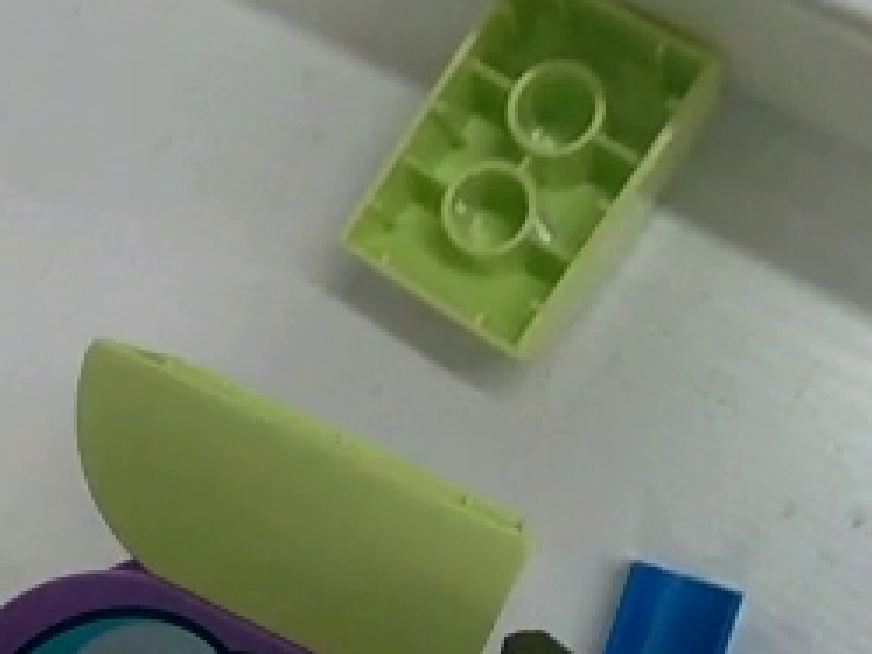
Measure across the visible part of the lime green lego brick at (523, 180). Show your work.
True size ≈ 4.7 cm
Edges: (439, 311), (634, 11)
Size in pixels = sqrt((634 - 439)^2 + (311 - 11)^2) = 358 px
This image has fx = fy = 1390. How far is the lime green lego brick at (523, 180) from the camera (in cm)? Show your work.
Depth = focal length * true size / size in pixels = 1390 * 4.7 / 358 = 18.2 cm
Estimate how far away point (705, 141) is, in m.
0.20
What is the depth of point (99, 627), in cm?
13.7
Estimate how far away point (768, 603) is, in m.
0.20
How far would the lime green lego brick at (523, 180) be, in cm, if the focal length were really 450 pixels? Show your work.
Depth = focal length * true size / size in pixels = 450 * 4.7 / 358 = 5.9 cm
